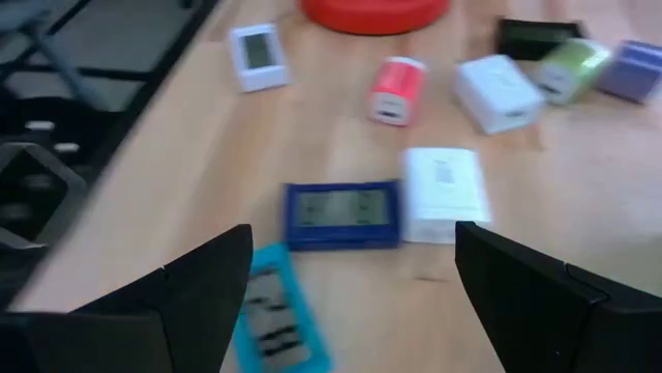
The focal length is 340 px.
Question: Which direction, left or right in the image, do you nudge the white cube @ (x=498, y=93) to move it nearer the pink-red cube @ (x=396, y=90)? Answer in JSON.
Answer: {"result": "left"}

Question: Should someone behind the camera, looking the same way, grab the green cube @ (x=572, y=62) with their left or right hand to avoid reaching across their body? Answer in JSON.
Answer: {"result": "right"}

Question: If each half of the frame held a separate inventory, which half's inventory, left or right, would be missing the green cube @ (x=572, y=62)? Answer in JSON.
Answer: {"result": "left"}

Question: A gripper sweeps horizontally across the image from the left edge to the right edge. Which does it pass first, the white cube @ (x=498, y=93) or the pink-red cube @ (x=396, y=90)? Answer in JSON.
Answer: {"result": "the pink-red cube"}

